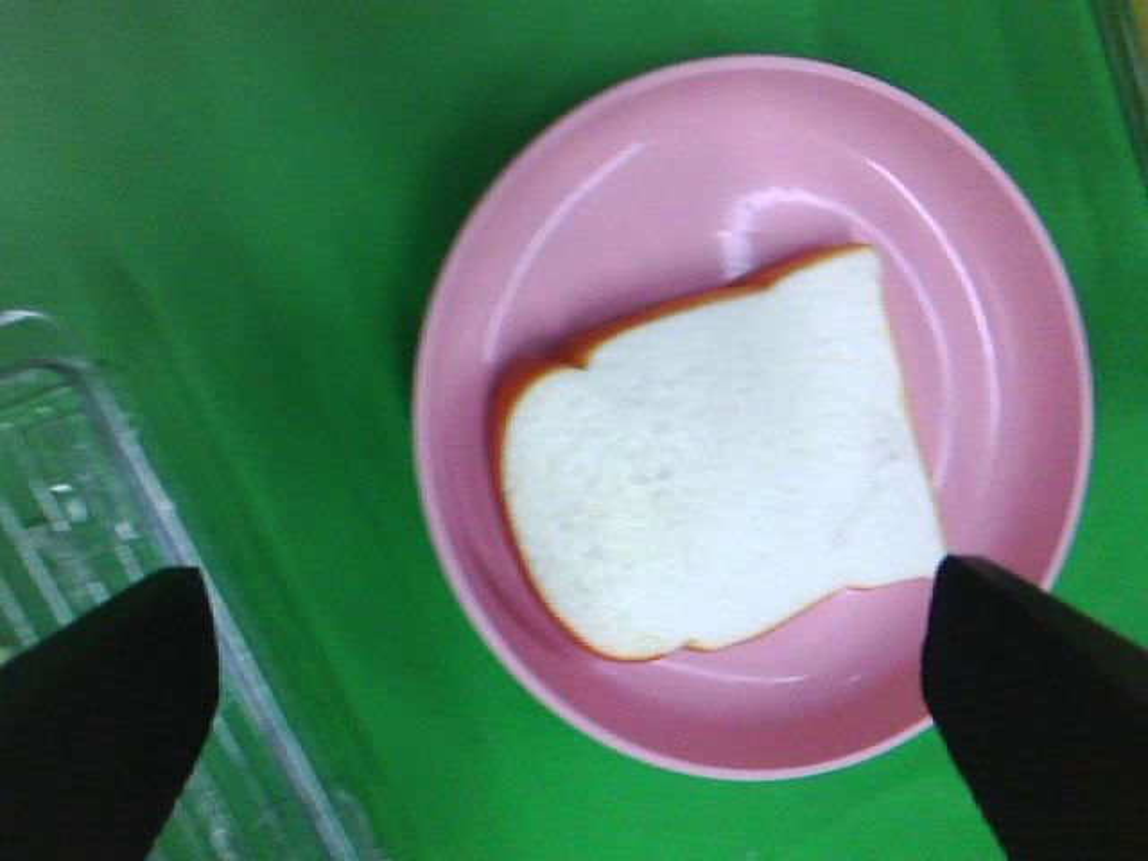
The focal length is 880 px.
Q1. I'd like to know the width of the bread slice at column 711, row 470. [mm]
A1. 126 millimetres

